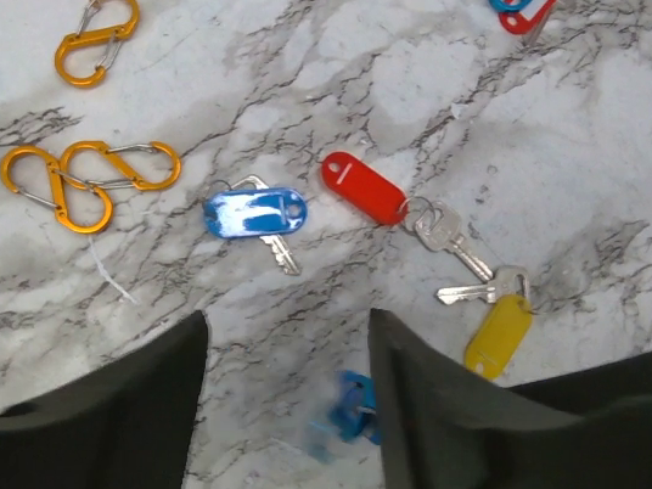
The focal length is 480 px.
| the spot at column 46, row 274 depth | 203 mm. |
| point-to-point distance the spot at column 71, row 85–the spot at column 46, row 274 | 87 mm. |
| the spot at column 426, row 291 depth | 243 mm. |
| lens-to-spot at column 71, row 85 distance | 215 mm. |
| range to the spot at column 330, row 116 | 242 mm. |
